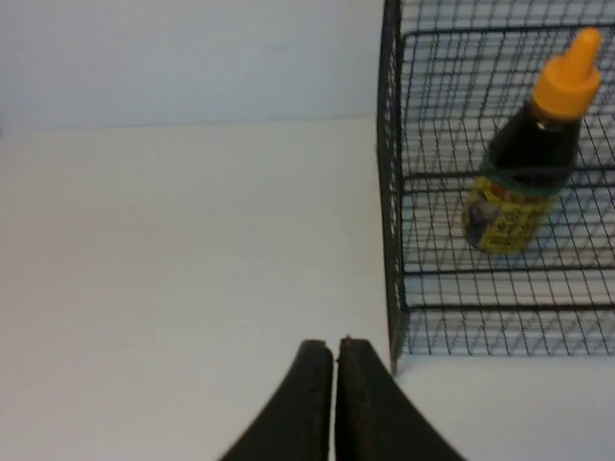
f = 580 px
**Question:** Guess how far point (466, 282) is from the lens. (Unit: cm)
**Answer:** The range from the camera to point (466, 282) is 45.0 cm.

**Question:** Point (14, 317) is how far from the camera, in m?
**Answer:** Relative to the camera, point (14, 317) sits at a depth of 0.452 m.

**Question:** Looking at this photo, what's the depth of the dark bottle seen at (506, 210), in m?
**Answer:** The depth of the dark bottle seen at (506, 210) is 0.372 m.

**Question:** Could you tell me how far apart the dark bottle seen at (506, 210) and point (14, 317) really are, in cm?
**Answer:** The actual distance between the dark bottle seen at (506, 210) and point (14, 317) is close to 37.2 cm.

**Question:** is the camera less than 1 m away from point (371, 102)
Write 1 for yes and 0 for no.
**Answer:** 1

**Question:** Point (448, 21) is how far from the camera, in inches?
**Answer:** The estimated depth of point (448, 21) from the camera is 18.7 in.

